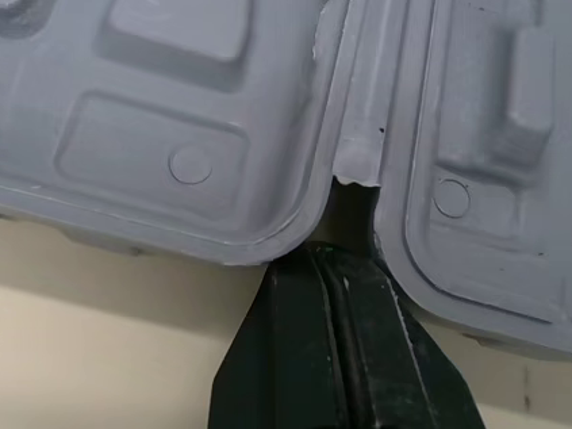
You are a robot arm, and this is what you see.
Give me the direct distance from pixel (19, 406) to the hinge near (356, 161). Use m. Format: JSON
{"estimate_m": 0.069}

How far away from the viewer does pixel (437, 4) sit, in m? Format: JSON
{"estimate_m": 0.100}

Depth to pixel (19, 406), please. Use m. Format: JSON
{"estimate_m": 0.088}

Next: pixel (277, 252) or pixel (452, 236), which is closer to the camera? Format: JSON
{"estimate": "pixel (277, 252)"}

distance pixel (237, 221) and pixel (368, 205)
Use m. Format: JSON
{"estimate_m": 0.024}

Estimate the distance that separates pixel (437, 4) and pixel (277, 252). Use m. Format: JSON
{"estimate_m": 0.057}

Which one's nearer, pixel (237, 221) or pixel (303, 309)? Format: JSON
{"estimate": "pixel (303, 309)"}

